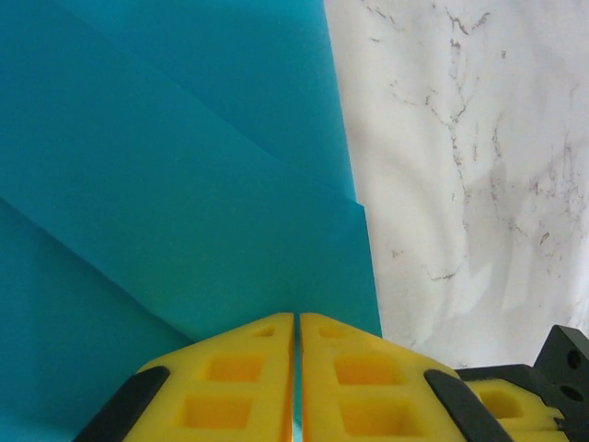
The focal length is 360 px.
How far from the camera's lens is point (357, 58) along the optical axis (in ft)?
0.31

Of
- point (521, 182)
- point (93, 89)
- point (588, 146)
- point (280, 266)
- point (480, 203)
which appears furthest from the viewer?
point (588, 146)

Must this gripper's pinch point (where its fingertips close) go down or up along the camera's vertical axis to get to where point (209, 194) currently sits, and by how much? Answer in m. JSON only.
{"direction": "up", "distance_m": 0.035}

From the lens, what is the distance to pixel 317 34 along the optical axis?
0.09 metres

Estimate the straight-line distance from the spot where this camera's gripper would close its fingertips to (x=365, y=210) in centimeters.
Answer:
4.0

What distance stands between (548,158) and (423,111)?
134mm

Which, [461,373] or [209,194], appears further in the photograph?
[461,373]

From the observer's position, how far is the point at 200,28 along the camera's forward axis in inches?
2.60

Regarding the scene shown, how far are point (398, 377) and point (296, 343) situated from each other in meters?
0.03

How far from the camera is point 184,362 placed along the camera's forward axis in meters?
0.07

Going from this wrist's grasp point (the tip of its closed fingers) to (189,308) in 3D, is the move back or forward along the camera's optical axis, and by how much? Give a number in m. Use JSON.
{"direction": "back", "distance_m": 0.022}

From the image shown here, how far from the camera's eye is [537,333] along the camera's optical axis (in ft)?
0.81

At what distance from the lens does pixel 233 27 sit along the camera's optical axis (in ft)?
0.23

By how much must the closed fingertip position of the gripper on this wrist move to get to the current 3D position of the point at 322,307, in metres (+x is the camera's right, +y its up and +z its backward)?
(0.007, 0.006, -0.002)

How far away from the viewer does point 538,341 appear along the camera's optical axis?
0.25 meters

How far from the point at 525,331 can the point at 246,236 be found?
22.6 cm

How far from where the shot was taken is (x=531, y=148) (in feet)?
0.60

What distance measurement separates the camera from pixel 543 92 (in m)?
0.18

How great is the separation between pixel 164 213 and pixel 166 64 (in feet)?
0.09

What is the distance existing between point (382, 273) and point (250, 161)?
63mm

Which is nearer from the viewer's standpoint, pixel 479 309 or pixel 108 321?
pixel 108 321

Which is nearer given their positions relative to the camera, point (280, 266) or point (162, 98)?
point (162, 98)

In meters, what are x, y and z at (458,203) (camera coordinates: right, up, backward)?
(0.066, 0.007, -0.142)

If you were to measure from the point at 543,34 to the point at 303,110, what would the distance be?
156 mm

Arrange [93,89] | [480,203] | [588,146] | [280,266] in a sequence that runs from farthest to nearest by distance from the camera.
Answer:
[588,146] → [480,203] → [280,266] → [93,89]

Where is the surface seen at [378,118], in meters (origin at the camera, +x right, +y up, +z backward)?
(0.025, 0.029, -0.104)

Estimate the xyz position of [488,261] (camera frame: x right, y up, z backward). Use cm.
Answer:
(9.3, -2.0, -17.0)
